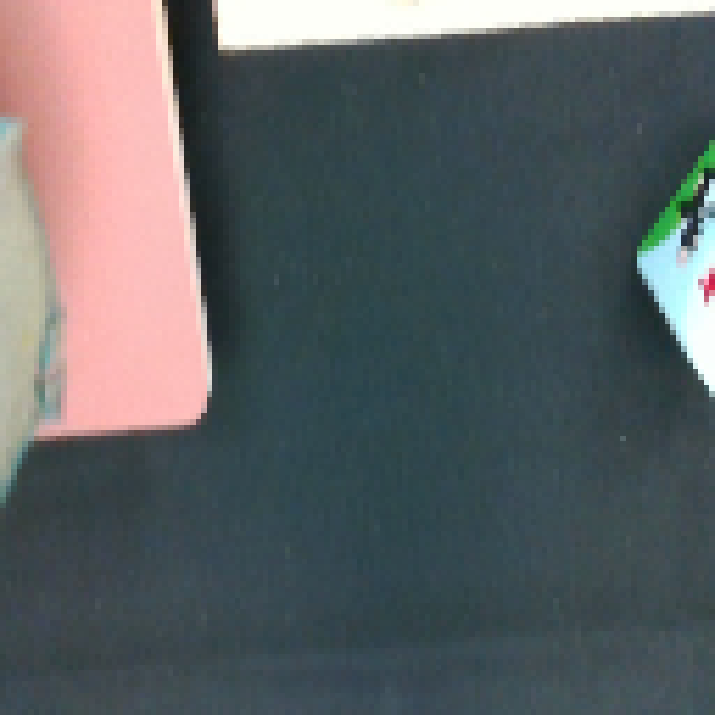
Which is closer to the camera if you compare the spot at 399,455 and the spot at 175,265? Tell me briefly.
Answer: The spot at 175,265, by the look of it.
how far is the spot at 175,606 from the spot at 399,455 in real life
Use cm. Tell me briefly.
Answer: I'd say 12.0 cm.
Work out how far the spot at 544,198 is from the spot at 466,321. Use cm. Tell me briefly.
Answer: Roughly 4.7 cm in a straight line.
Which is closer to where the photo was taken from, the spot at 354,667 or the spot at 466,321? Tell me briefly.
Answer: Looks like the spot at 466,321.
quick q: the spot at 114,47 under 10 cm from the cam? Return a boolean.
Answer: false
